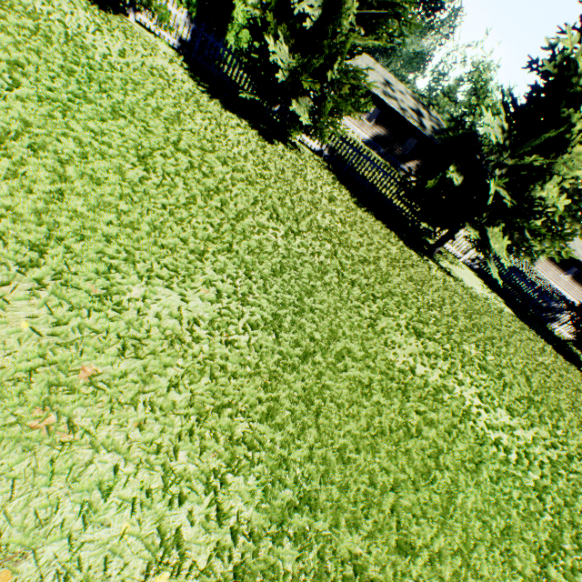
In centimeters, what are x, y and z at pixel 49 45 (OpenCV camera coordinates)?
(-444, -450, 535)

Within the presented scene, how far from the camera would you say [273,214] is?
5879 mm

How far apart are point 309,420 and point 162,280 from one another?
214 centimetres

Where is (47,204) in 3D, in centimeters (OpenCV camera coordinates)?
(-246, -88, 294)

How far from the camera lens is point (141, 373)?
7.61 ft

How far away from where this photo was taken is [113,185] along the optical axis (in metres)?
3.63

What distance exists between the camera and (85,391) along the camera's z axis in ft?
6.65

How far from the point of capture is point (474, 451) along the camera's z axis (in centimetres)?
415

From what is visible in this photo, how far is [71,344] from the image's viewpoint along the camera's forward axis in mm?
2203

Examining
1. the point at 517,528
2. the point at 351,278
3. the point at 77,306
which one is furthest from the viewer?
the point at 351,278

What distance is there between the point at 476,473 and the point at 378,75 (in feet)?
120

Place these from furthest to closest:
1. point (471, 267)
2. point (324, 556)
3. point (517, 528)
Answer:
point (471, 267) → point (517, 528) → point (324, 556)

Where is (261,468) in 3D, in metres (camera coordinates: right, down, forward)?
(-0.24, 1.41, 2.31)

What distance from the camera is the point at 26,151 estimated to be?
3.36 meters

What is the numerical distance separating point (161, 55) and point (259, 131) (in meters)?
4.11

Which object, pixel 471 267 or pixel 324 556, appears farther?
pixel 471 267

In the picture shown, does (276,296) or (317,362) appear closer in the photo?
(317,362)

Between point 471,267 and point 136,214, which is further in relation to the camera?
point 471,267

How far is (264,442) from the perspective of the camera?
2.50 m

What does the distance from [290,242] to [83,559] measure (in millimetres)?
4639

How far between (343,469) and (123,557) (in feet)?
6.01

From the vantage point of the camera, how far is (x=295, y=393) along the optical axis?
3.03 meters

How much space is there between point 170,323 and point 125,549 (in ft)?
5.38
